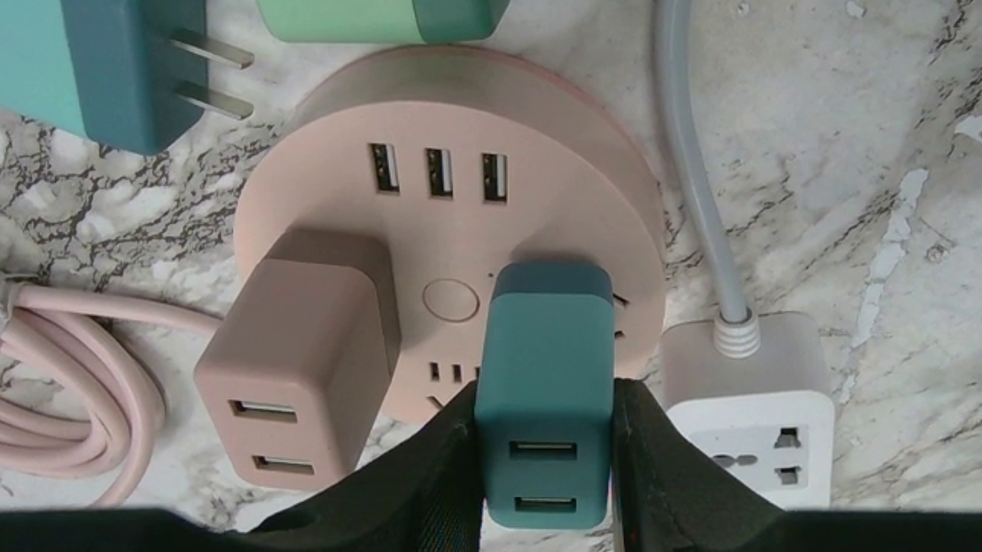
How much distance separates the camera from the teal USB charger plug seen at 546,380? Don't use digits. Answer: Twelve centimetres.
Give the 3D distance separating the pink charger plug seen at 298,357 and the round pink power strip seen at 436,197. Don't use digits. Answer: Four centimetres.
4.8 centimetres: is the teal USB charger plug seen at 546,380 wider than that? Answer: No.
Tell me the distance from the viewpoint to the white adapter cube. Don't use digits. Answer: Eighteen centimetres.
What's the length of the vector from the white adapter cube seen at 743,403 to the teal USB charger plug seen at 546,380? Don't use digits. Answer: Eight centimetres.
